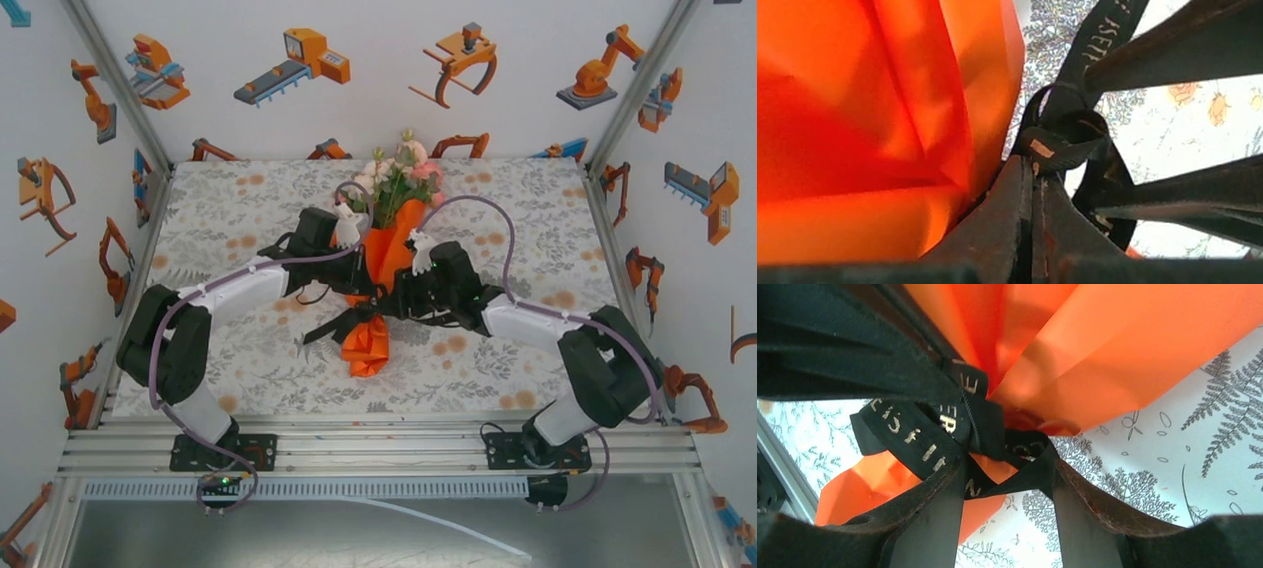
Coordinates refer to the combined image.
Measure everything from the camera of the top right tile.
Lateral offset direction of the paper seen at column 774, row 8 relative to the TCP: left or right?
left

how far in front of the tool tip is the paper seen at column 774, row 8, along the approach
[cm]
1.7 centimeters

